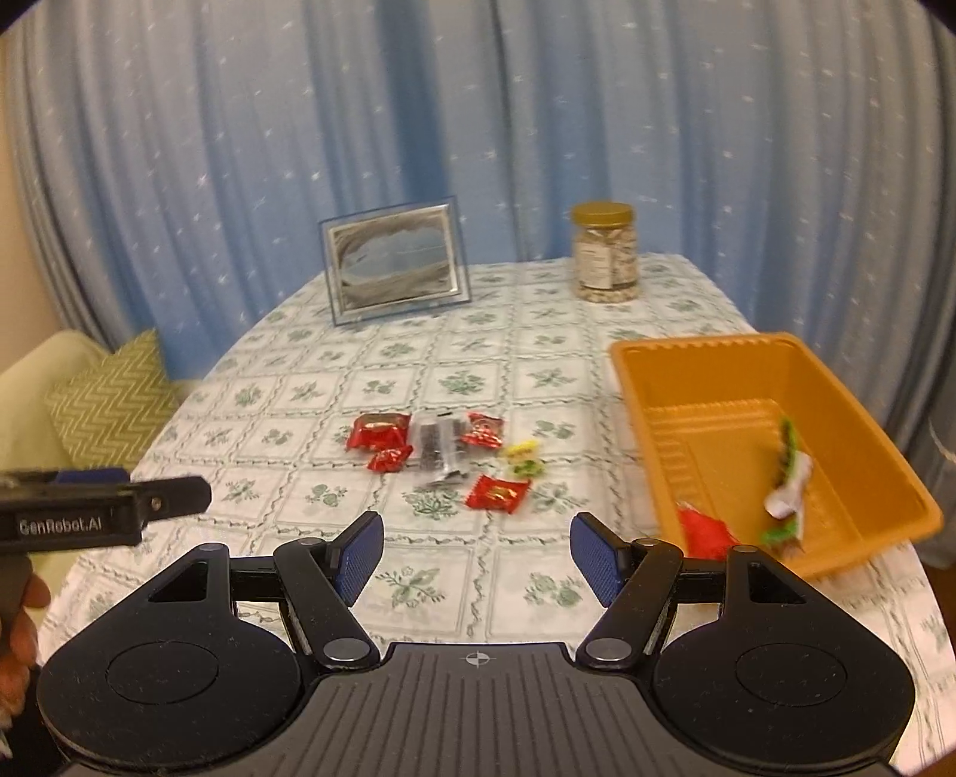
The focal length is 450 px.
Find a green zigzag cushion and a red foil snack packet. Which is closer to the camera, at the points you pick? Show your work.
Green zigzag cushion: at (107, 413), depth: about 82.4 cm
Red foil snack packet: at (489, 495), depth: about 34.7 cm
Depths: 34.7 < 82.4
Closer to the camera: red foil snack packet
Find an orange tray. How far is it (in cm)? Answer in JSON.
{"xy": [708, 403], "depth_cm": 41.3}
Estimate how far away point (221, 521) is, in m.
0.375
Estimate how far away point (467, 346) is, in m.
0.576
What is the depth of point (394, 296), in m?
0.675
